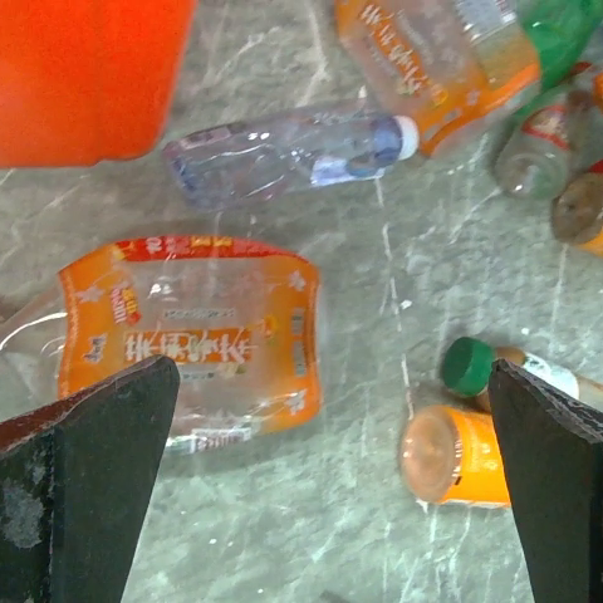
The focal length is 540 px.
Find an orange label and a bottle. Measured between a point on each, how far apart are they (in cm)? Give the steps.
Orange label: pixel (160, 302), depth ≈ 30.1 cm
Bottle: pixel (308, 147), depth ≈ 35.1 cm
Gap across the image ≈ 12.7 cm
Depth gap = 35.1 - 30.1 = 5.0 cm
Total distance = √(gap across the image² + depth gap²) = √(12.7² + 5.0²) = 13.6 cm
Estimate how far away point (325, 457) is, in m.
0.369
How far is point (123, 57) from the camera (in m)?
0.232
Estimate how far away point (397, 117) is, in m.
0.396
